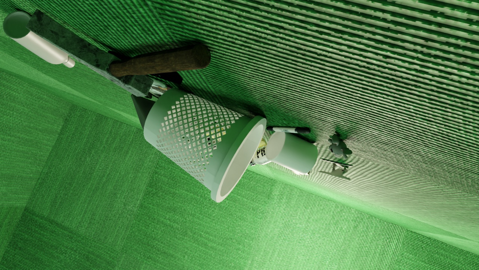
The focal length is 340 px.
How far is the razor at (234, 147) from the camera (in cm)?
93.9
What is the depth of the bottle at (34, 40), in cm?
69.5
